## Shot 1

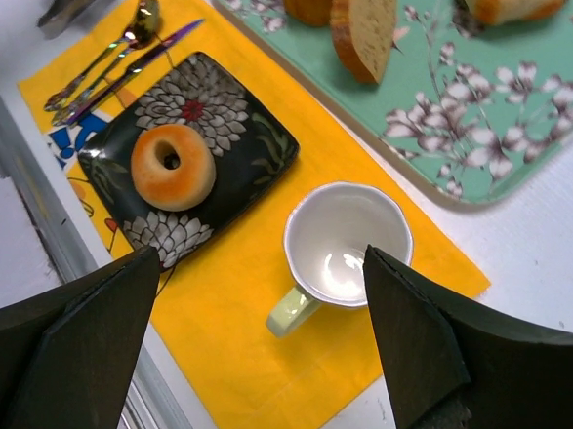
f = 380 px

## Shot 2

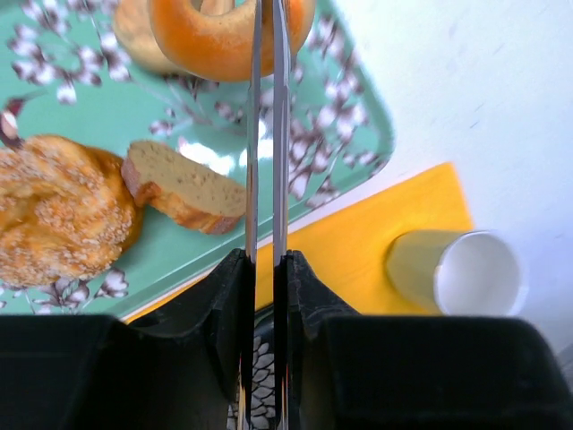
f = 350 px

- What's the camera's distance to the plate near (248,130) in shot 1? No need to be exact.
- 16 inches
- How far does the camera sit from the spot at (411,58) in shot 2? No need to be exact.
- 15 inches
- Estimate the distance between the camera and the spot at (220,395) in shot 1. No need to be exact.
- 13 inches
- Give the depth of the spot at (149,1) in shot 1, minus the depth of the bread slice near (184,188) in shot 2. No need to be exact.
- 8 inches
